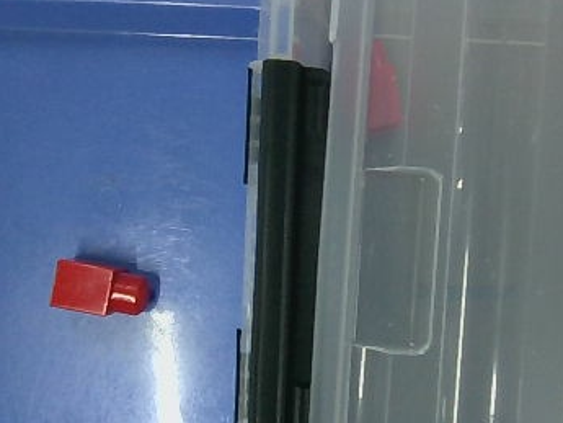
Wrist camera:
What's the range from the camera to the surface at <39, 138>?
53.5 centimeters or so.
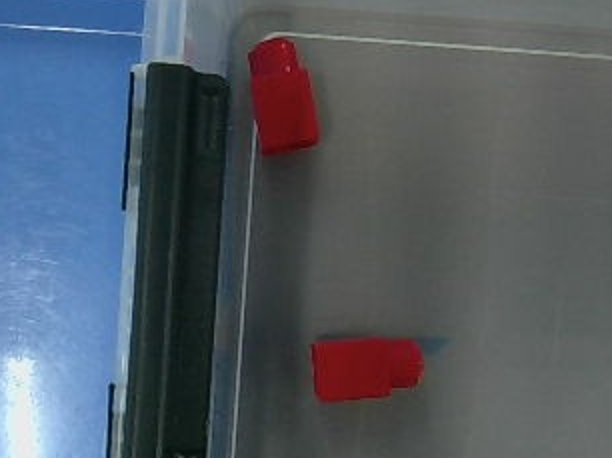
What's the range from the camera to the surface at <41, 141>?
52.2 centimeters or so.
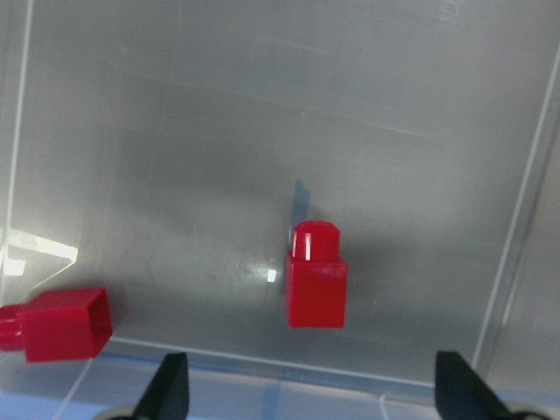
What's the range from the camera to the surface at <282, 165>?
25.2 centimeters or so.
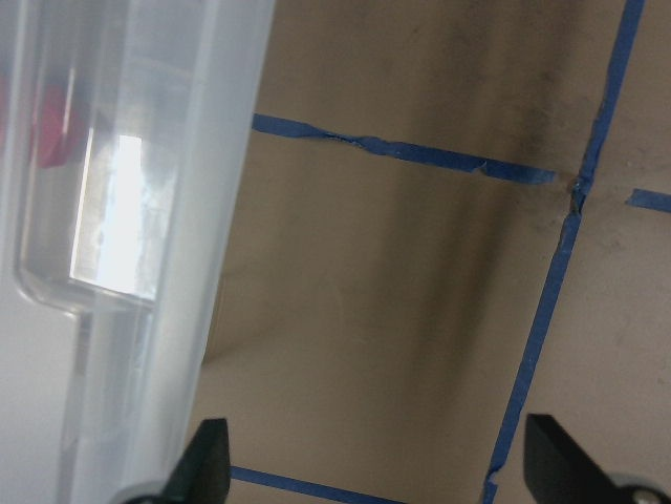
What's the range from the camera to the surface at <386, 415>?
32.6 centimeters or so.
